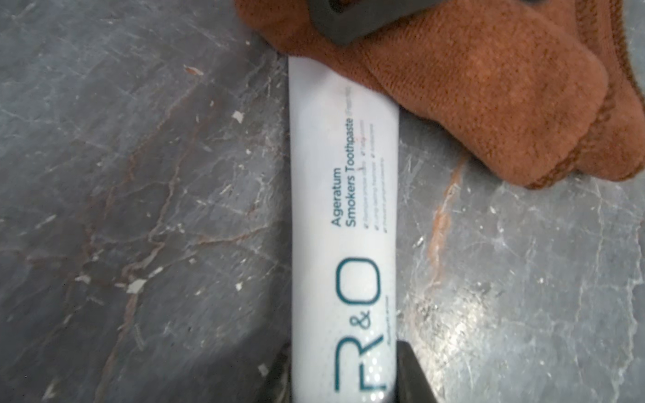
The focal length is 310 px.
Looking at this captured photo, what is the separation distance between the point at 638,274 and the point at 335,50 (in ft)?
0.485

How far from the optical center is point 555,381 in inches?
4.14

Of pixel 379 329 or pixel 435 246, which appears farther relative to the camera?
pixel 435 246

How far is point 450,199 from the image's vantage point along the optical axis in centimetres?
11.9

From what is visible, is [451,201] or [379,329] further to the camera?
[451,201]

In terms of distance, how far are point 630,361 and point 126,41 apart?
22.2cm

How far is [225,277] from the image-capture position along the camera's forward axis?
10.4cm

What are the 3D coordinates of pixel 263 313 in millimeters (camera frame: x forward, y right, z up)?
(102, -19, -34)

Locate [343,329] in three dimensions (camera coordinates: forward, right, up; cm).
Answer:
(7.8, 0.6, -3.0)

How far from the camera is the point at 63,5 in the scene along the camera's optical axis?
123 millimetres

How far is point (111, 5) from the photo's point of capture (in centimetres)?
12.5

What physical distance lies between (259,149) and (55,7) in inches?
3.69

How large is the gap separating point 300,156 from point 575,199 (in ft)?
0.387

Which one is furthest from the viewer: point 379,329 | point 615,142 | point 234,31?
point 234,31

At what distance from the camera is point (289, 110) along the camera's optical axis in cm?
11.5

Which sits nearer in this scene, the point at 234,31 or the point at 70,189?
the point at 70,189

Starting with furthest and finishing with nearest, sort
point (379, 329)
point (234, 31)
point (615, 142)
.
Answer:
point (234, 31)
point (615, 142)
point (379, 329)

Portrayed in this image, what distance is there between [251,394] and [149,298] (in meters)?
0.042

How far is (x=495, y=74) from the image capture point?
0.093m

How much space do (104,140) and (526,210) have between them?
16.1 cm

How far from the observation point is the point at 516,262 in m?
0.115

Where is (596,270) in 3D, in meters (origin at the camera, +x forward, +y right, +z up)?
(0.117, 0.111, -0.026)

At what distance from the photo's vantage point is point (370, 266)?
0.084 m
